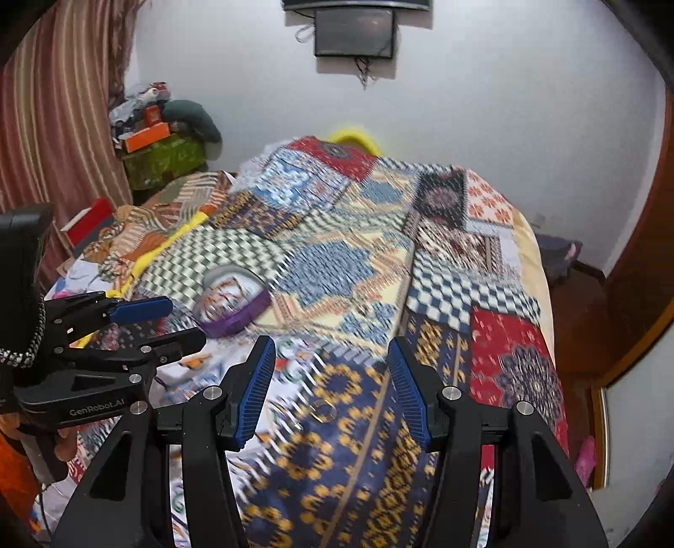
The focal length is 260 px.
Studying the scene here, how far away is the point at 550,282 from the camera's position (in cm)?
106.1

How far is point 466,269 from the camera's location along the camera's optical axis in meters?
0.38

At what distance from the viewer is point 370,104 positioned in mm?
1142

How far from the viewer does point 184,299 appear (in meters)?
0.33

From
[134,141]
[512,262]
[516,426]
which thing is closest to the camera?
[516,426]

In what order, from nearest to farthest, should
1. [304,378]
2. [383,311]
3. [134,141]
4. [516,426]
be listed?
[516,426] → [304,378] → [383,311] → [134,141]

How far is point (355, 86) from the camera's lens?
1090mm

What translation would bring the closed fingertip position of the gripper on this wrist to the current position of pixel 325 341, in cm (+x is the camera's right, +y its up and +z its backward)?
(-0.4, -2.5, -11.9)

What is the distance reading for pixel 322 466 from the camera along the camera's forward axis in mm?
156

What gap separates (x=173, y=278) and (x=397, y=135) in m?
1.31

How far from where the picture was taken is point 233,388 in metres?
0.08

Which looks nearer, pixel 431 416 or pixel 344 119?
pixel 431 416

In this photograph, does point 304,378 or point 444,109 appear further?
point 444,109

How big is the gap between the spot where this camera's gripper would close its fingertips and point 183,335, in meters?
0.10

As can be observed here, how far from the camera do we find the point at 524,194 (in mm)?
1157

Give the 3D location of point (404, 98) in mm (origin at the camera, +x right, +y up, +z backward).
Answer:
(391, 925, -1062)

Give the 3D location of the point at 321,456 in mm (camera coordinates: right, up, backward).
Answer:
(-5, -135, -165)

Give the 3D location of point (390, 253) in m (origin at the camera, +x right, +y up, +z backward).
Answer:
(0.088, 0.036, -0.365)

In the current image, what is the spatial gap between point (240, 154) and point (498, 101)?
1.61 metres

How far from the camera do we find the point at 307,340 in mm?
249

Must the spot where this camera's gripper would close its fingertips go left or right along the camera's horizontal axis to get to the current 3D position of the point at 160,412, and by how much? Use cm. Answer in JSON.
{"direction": "left", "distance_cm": 5.7}

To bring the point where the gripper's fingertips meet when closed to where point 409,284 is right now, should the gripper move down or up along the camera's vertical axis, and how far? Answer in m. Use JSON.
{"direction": "up", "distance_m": 0.030}

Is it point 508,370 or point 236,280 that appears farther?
point 236,280

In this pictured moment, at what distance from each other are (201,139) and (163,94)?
458 millimetres

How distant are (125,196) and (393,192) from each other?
178.1cm

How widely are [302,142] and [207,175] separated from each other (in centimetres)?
54.3

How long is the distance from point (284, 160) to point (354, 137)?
84.5 cm
